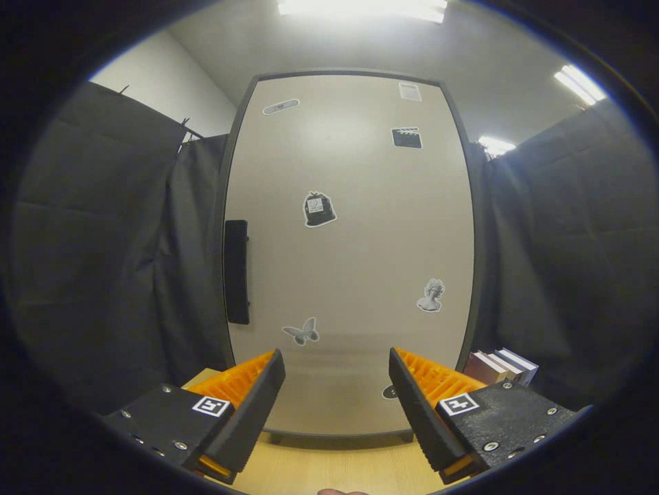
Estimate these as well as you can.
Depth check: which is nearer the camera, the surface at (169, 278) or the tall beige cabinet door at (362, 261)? the tall beige cabinet door at (362, 261)
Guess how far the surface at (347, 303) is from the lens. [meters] 0.258 m
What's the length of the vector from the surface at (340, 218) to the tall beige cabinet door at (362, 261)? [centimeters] 6.3 cm
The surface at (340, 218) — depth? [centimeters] 25.9 cm
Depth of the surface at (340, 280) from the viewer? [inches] 10.2 in
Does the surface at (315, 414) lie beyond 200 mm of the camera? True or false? true
